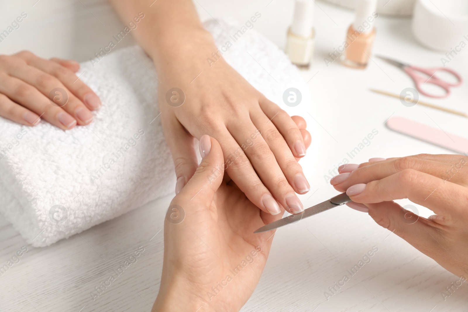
(1) Tell me the distance between the pink handled scissors at [424, 77] and the metal nail file at [307, 212].
(A) 0.268 m
(B) 0.081 m
(C) 0.121 m
(D) 0.180 m
Solution: (A) 0.268 m
(2) Tell me which of the pink handled scissors at [424, 77] and the metal nail file at [307, 212] is more distant from the lens.
(A) the metal nail file
(B) the pink handled scissors
Solution: (B) the pink handled scissors
(3) length the pink handled scissors at [424, 77] please
(A) 0.067 m
(B) 0.095 m
Solution: (B) 0.095 m
